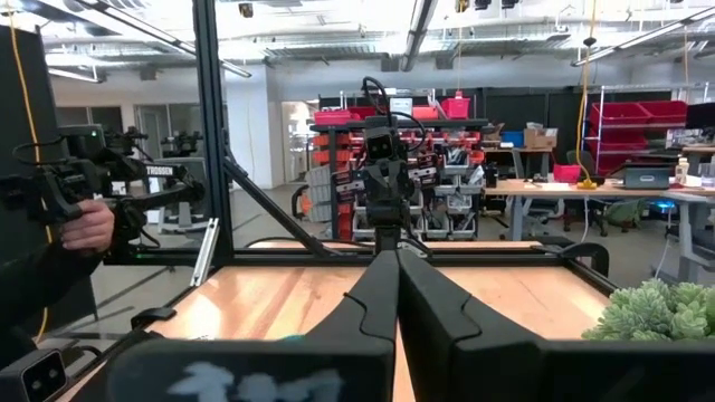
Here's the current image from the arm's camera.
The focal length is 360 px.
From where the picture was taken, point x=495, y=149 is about 3.453 meters away.
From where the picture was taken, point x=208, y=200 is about 0.745 meters away.
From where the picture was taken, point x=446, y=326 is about 0.061 meters away.
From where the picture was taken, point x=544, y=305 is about 0.563 meters away.
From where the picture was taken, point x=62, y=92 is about 4.548 meters away.
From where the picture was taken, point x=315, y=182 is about 2.833 meters away.
